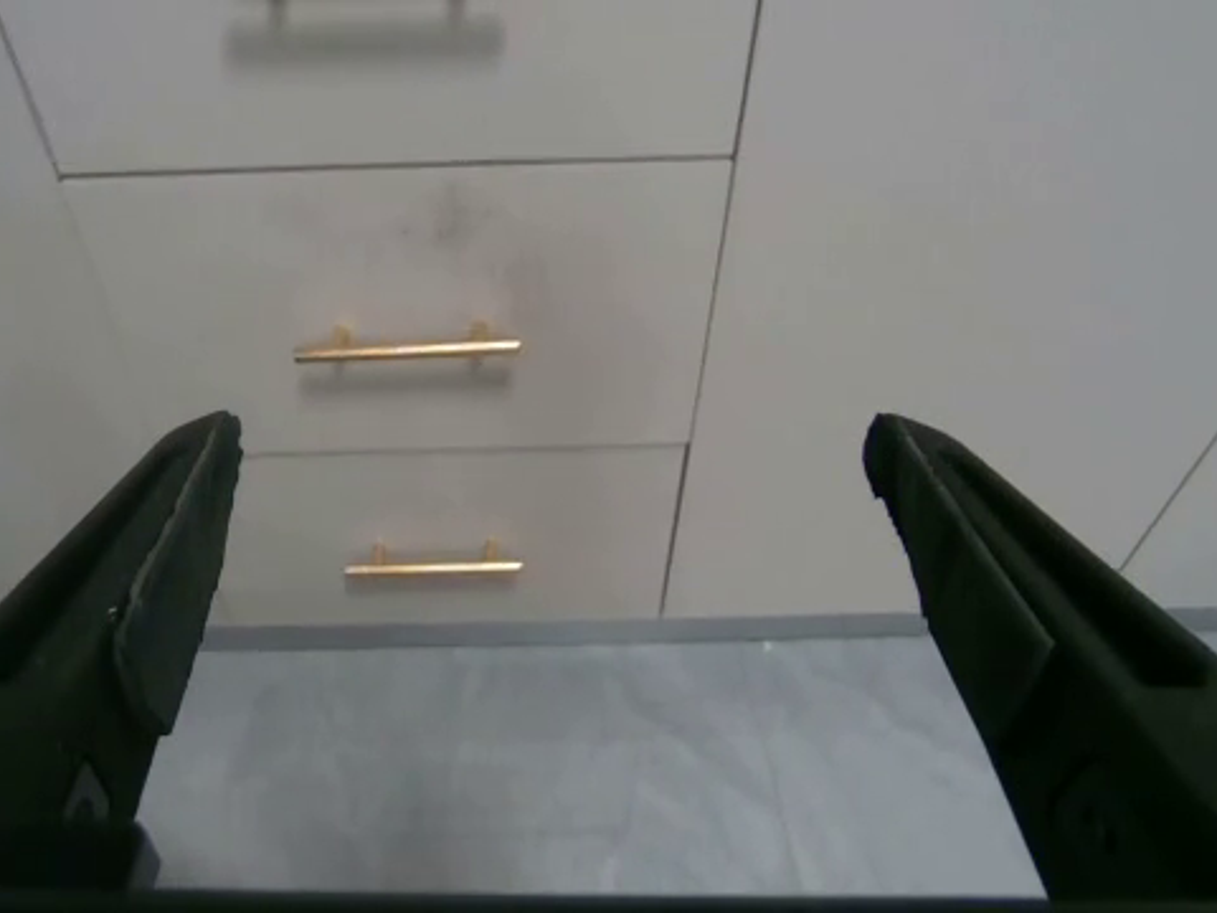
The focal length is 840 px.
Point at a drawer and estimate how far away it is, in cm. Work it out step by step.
Location: (548, 252)
Edges: (116, 316), (709, 302)
Size in pixels = √((709 − 116)² + (316 − 302)²) = 593 px
Physical size ≈ 39.1 cm
Depth = focal length × physical size / size in pixels = 840 × 39.1 / 593 = 55.4 cm
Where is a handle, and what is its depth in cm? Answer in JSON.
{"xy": [493, 566], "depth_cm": 69.1}
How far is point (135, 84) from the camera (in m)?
0.457
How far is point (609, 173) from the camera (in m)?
0.485
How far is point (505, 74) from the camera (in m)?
0.449
